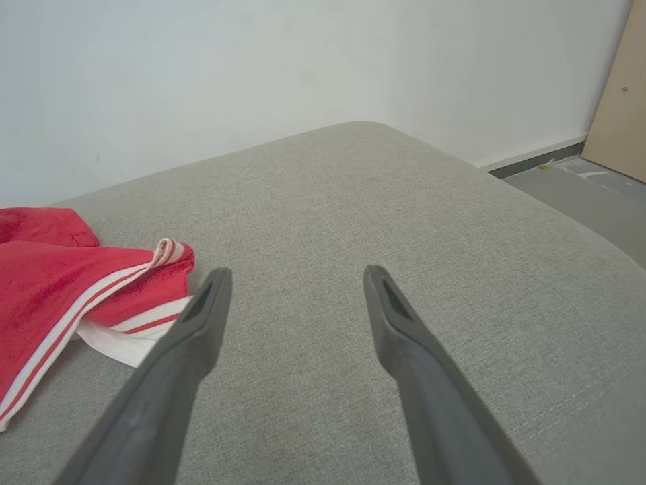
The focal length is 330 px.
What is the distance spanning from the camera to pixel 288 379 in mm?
196

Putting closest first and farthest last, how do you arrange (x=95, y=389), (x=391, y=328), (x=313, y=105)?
1. (x=391, y=328)
2. (x=95, y=389)
3. (x=313, y=105)

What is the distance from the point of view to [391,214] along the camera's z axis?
0.31 m

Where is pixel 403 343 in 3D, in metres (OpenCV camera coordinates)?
(0.020, 0.024, 0.078)

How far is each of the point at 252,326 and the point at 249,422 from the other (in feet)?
0.21

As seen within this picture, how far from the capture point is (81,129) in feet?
1.85

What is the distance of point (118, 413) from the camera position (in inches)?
2.23

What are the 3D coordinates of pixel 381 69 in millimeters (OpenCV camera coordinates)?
(120, -354, 697)

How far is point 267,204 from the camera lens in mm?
339

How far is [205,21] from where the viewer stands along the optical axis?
0.56 m

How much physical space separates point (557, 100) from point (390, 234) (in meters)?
0.90

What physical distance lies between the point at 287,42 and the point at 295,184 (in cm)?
38.7

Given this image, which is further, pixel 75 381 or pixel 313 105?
pixel 313 105

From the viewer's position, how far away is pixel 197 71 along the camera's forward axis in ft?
1.93

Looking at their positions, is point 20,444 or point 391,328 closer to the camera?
point 391,328

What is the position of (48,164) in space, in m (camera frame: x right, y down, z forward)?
(-0.497, -0.143, 0.570)

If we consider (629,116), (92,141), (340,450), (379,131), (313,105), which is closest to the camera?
(340,450)

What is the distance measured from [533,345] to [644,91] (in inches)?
38.75

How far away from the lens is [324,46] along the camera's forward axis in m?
0.64

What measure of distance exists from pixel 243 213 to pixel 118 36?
1.436 ft

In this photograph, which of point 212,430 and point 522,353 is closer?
point 212,430

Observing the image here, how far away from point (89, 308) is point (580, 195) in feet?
3.40

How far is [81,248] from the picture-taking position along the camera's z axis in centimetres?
23.6
